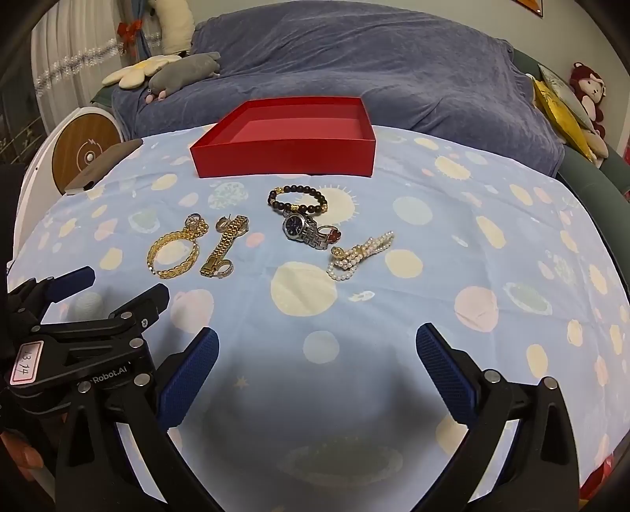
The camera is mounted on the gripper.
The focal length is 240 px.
Between pixel (499,252) and pixel (352,206), what's the distance? Use centimeters. Digits only. -> 17.3
What is the depth value of pixel (416,136)? Use centimeters. Digits only. -> 39.1
Say how far pixel (284,444) is from pixel (122,339). Use centimeters. Digits only. -> 10.9
Looking at this photo, would you say pixel (284,444) is nearer to the camera than pixel (352,206)? -> yes
Given pixel (122,339) and pixel (499,252), return the one closer to the camera. -> pixel (122,339)
So how far away from us is pixel (193,162) in this picture? Use centimeters. Digits only. -> 33.8
Please tell me the depth of pixel (424,111) as seen from the camera. Use centimeters. Digits only. -> 69.2
What is the true 3D distance from pixel (424,111) to pixel (416,136)? Use centimeters. Digits only. -> 46.3
